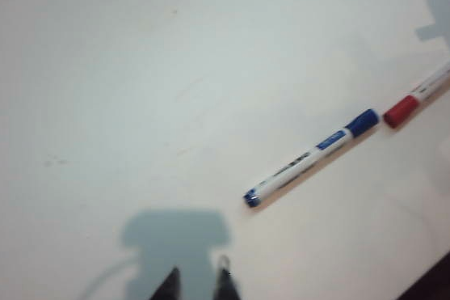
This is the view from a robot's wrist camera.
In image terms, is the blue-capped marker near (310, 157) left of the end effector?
nope
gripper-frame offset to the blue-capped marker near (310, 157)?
right by 75 mm, down by 98 mm, forward by 216 mm
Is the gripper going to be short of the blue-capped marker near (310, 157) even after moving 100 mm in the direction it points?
yep
